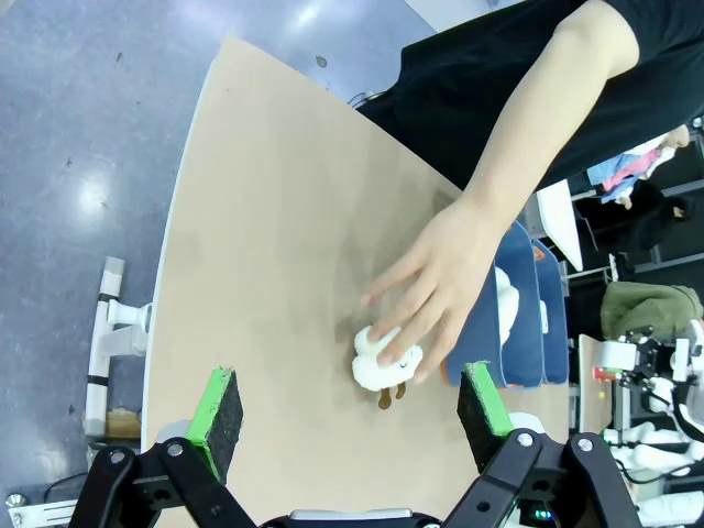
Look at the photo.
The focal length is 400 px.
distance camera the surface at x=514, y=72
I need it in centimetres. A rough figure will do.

51 centimeters

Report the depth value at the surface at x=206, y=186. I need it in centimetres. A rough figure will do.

33 centimeters

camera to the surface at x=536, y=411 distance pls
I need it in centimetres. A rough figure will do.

79 centimeters

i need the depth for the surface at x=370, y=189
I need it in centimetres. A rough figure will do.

50 centimeters

